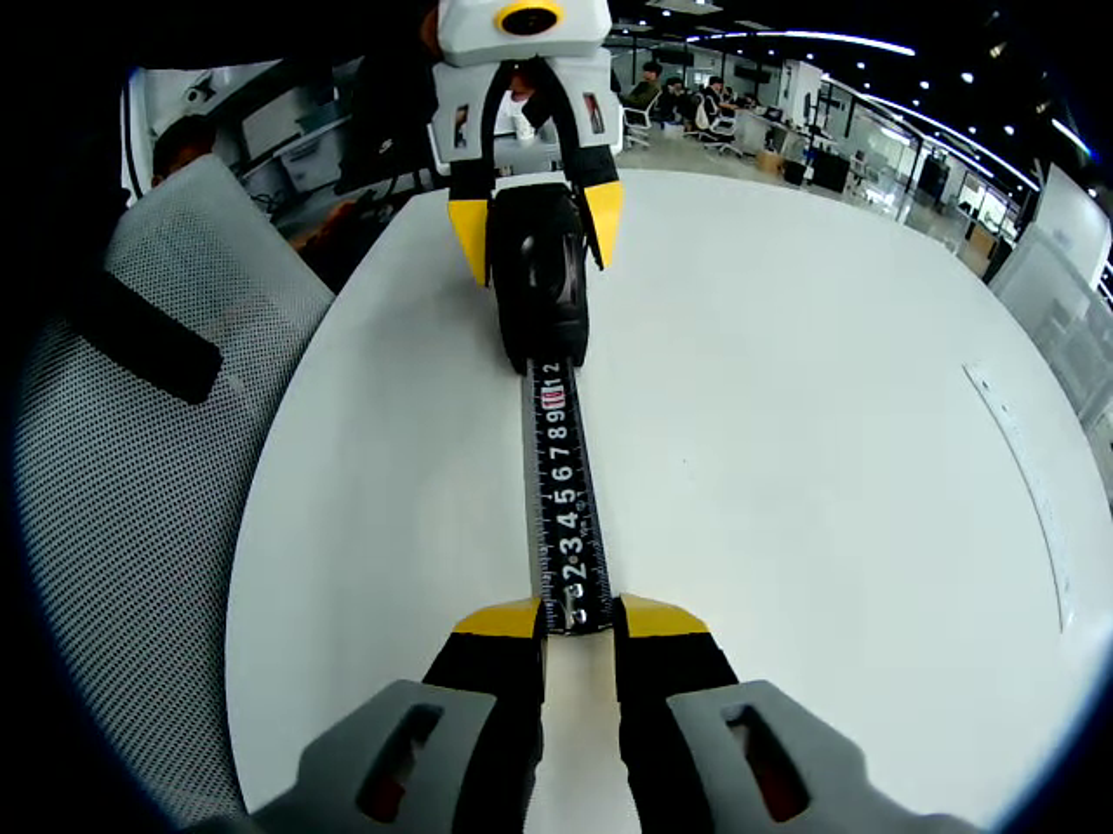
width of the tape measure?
Measured across, the tape measure comes to 2.1 centimetres.
